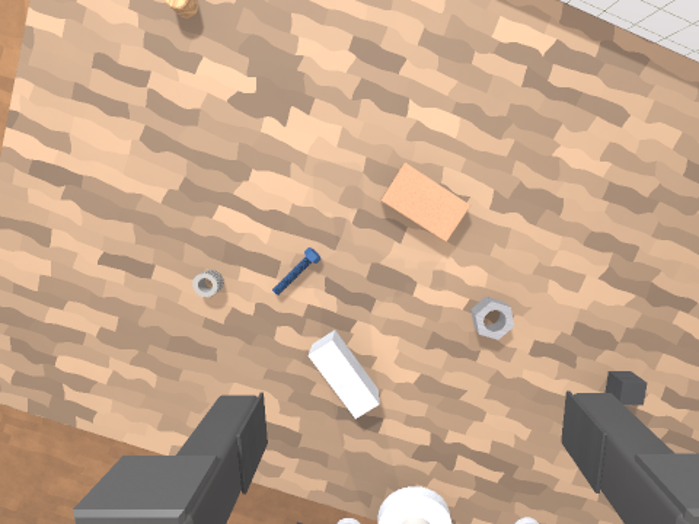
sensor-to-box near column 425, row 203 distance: 0.380 m
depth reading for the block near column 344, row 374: 0.410 m
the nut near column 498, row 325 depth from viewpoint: 0.412 m
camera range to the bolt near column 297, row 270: 0.410 m
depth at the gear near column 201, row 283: 0.424 m
